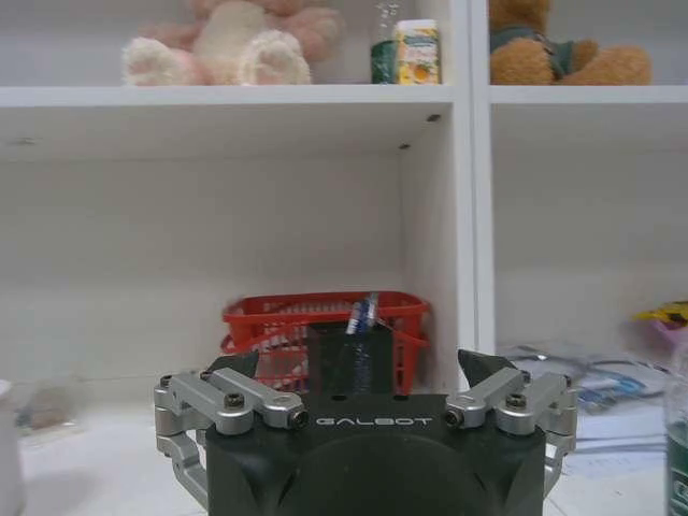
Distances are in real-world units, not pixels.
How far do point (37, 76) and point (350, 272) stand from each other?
53.7cm

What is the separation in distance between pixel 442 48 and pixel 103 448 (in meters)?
0.53

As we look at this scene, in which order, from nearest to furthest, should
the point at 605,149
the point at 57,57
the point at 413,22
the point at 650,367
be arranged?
the point at 413,22, the point at 650,367, the point at 57,57, the point at 605,149

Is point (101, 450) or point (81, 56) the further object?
point (81, 56)

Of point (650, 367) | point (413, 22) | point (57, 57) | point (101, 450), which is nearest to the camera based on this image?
point (101, 450)

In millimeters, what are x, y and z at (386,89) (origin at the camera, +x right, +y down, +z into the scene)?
(46, -167, 409)

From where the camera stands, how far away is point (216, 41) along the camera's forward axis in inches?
19.36

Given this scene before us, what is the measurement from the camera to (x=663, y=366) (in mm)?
609

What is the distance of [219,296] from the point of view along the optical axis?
63.9cm

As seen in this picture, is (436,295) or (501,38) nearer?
(436,295)

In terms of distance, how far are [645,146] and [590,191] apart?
0.10 meters

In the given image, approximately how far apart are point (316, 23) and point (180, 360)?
0.50 metres

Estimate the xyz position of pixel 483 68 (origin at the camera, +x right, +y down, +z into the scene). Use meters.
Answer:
(0.143, -0.192, 0.416)

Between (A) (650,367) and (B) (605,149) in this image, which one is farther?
(B) (605,149)

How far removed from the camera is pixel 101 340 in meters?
0.63

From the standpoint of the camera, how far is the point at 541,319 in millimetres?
681

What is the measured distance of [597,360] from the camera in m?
0.53

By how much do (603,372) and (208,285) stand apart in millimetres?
538

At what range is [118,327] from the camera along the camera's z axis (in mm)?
630

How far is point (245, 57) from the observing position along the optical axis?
0.42m

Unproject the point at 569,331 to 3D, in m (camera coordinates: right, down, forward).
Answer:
(0.377, 0.115, 0.687)

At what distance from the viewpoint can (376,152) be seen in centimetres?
63.4

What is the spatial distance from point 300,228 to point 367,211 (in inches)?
4.17
